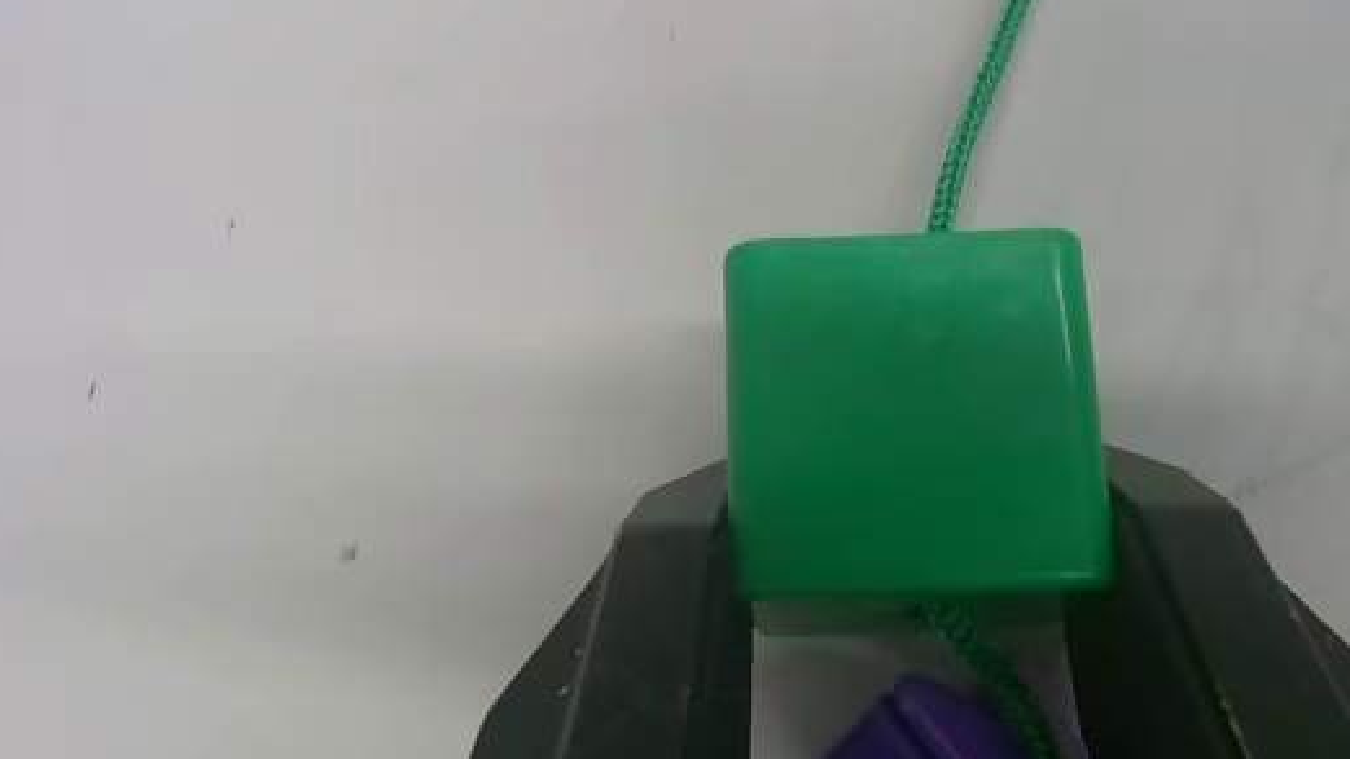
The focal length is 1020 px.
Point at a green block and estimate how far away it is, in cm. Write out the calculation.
Location: (918, 452)
Endpoints: (728, 438), (1098, 421)
Apparent span = sqrt((1098 - 728)^2 + (438 - 421)^2) = 370 px
True span ≈ 2.8 cm
Depth = focal length * true span / apparent span = 1020 * 2.8 / 370 = 7.7 cm
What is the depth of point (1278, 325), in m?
0.104
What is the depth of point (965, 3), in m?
0.114
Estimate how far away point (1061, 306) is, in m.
0.078
